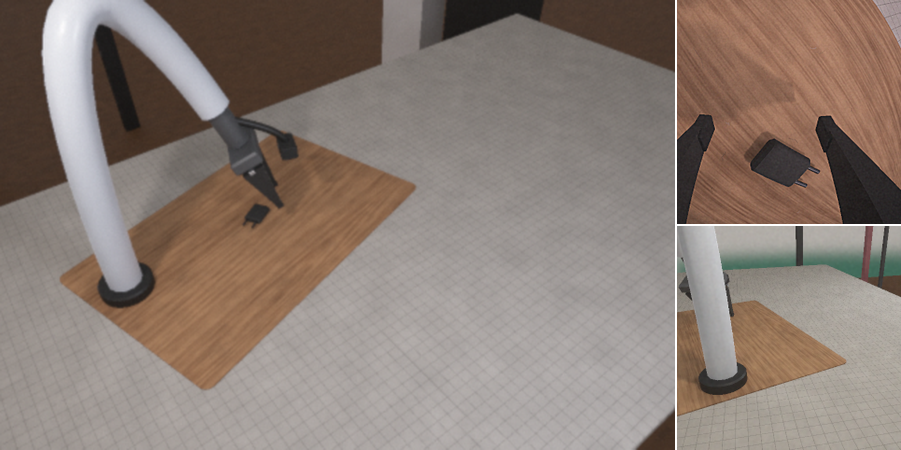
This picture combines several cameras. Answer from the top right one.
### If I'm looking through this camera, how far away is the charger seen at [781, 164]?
about 11.7 cm

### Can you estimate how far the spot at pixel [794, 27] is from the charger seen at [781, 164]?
about 11.5 cm

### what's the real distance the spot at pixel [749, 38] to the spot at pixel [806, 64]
about 5.2 cm

